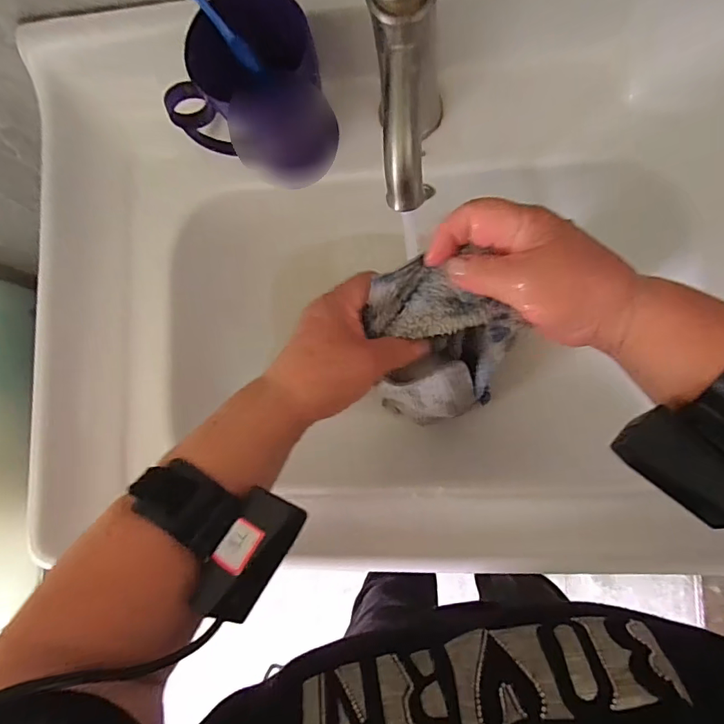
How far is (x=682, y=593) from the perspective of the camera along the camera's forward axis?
961mm

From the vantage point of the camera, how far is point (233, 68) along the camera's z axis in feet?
1.265

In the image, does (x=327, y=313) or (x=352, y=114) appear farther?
(x=352, y=114)

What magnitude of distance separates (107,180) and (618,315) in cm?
46.0

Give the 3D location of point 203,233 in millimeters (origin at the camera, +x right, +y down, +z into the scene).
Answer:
(-149, -121, 468)

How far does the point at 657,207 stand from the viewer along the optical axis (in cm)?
41.6

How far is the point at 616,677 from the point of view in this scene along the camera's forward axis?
20.0cm

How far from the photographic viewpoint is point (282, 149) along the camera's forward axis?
0.429m

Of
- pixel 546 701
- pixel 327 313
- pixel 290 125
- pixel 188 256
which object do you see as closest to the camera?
pixel 546 701

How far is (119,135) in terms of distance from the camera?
0.468 metres

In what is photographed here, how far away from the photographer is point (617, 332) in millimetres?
257

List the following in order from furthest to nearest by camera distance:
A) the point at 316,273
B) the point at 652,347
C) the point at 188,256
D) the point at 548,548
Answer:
the point at 316,273 > the point at 188,256 > the point at 548,548 > the point at 652,347

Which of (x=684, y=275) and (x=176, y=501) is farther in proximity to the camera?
(x=684, y=275)

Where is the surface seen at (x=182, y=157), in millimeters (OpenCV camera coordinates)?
(-173, -198, 484)

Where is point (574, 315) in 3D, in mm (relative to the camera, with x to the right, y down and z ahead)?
(120, -26, 263)

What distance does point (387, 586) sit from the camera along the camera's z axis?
2.484ft

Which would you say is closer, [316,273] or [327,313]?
[327,313]

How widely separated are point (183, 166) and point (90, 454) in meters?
0.287

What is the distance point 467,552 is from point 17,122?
65.4 centimetres

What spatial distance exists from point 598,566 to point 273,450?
0.887 feet

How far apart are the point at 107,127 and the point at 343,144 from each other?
21.8 cm

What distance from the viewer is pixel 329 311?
12.88 inches

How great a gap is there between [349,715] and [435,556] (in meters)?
0.197
